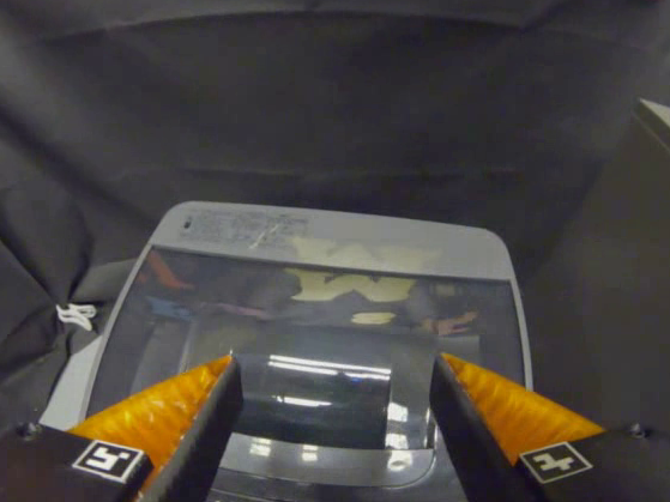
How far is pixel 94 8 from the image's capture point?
36.7 centimetres

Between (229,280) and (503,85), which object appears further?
(503,85)

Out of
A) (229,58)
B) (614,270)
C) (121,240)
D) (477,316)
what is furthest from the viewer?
(121,240)

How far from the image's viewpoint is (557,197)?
712 mm

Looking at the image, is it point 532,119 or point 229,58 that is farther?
point 532,119

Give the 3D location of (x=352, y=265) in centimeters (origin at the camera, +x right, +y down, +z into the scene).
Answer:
(1.5, 1.4, 32.9)

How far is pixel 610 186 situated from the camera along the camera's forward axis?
0.780 feet

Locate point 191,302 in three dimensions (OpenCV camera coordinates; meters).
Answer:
(-0.128, 0.055, 0.326)

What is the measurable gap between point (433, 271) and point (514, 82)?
1.357 feet

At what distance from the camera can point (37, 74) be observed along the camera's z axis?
0.44m

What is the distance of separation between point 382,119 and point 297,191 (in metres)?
0.23

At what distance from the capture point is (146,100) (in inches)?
20.74

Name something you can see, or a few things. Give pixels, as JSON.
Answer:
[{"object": "washing machine", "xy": [317, 355]}]

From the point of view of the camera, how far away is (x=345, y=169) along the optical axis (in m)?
0.67

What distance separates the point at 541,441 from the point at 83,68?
0.71 m

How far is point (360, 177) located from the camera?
0.68 meters

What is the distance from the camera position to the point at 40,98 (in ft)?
1.58

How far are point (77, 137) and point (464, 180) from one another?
742mm
